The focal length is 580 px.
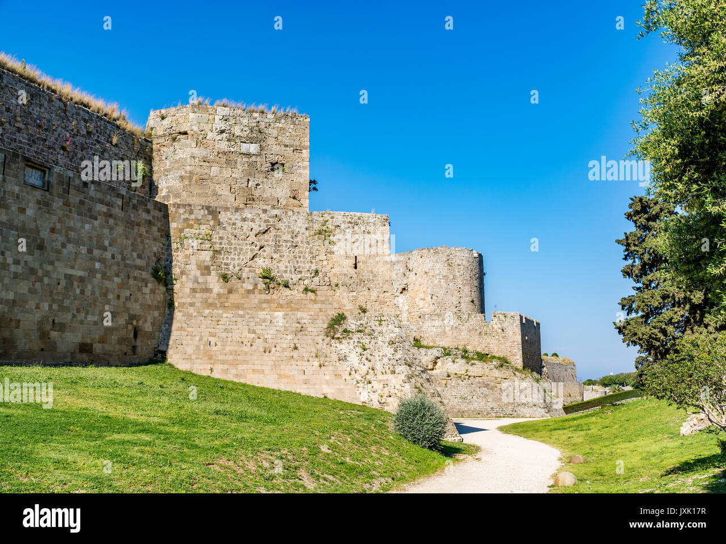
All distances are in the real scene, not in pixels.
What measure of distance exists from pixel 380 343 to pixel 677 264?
10.9 metres

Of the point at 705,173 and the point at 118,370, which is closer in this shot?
the point at 705,173

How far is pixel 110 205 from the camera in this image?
62.2 ft

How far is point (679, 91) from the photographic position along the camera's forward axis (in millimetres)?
12296

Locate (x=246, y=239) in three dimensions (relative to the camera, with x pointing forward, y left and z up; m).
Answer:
(21.64, 4.39, 1.21)

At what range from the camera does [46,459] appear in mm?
9106

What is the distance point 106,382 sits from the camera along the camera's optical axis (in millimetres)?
15439

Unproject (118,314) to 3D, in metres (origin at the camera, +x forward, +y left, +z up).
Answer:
(18.75, 7.97, -1.38)

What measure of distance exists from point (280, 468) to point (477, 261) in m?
37.0

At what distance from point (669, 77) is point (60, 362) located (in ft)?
57.1

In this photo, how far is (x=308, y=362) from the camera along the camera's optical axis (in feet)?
68.0

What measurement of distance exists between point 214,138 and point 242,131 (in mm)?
1169

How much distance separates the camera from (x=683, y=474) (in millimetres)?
13443

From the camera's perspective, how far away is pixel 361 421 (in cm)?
1781

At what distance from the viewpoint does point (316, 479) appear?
12.3 metres

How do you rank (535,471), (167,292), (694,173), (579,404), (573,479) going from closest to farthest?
(694,173)
(573,479)
(535,471)
(167,292)
(579,404)

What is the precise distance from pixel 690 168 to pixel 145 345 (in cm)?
1678

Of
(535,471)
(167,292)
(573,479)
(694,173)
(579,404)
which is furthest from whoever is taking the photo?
(579,404)

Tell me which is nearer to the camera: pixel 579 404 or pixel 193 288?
pixel 193 288

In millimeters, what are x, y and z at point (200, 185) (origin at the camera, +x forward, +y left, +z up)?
(22578, 6362, 3404)

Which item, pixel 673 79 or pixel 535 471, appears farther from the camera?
pixel 535 471

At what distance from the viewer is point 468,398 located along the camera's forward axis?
4133 cm
